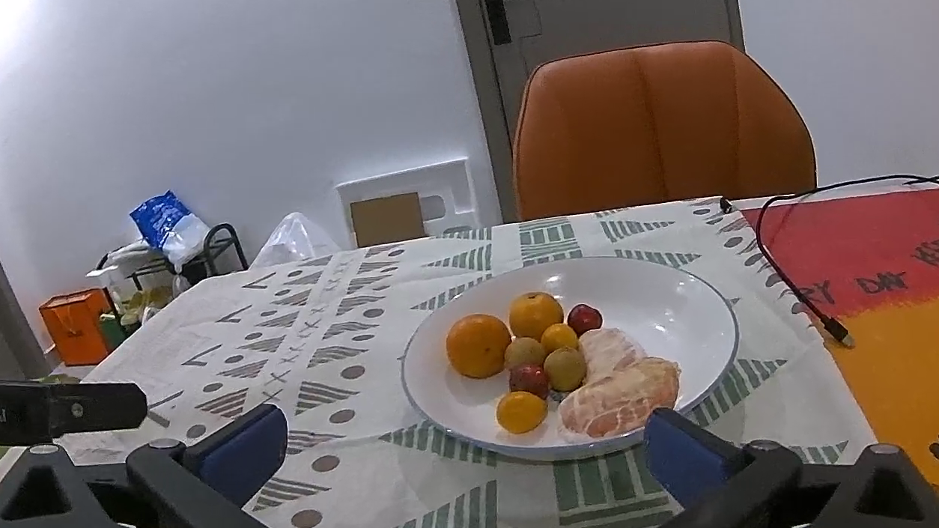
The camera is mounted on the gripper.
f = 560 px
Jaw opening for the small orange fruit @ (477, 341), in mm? About 39mm.
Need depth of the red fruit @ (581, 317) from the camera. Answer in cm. About 37cm.
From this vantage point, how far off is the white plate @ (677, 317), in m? About 0.35m.
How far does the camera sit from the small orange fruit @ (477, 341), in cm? About 36cm.
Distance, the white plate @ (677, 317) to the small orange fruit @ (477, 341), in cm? About 13cm.
